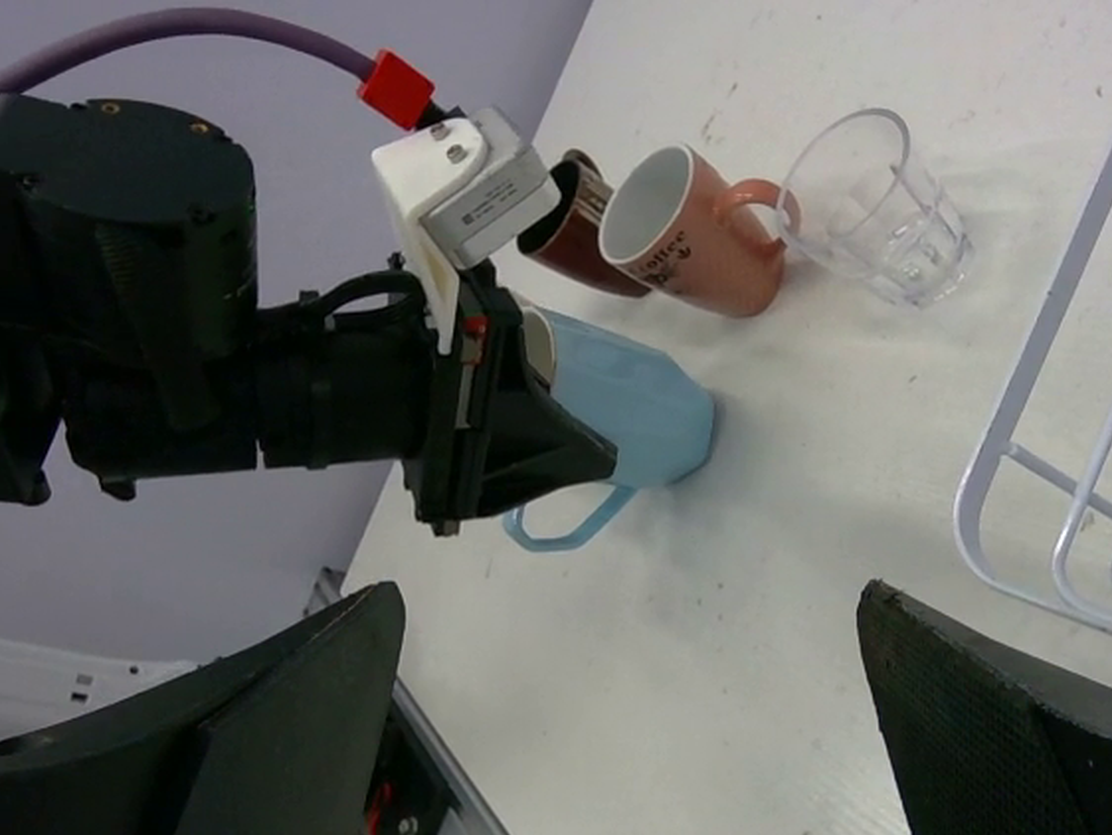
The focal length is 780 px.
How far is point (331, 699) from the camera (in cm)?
11.3
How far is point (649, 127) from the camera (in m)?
0.597
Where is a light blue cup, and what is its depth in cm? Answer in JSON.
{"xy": [620, 384], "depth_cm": 36.5}
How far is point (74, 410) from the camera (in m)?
0.242
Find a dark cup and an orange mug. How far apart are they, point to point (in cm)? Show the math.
Dark cup: pixel (562, 242), depth ≈ 47.1 cm
Orange mug: pixel (681, 228), depth ≈ 37.1 cm
Difference in the image plane ≈ 7.0 cm
Depth difference = 47.1 - 37.1 = 10.0 cm
Straight-line distance = sqrt(difference in the image plane^2 + depth difference^2) = sqrt(7.0^2 + 10.0^2) = 12.2 cm
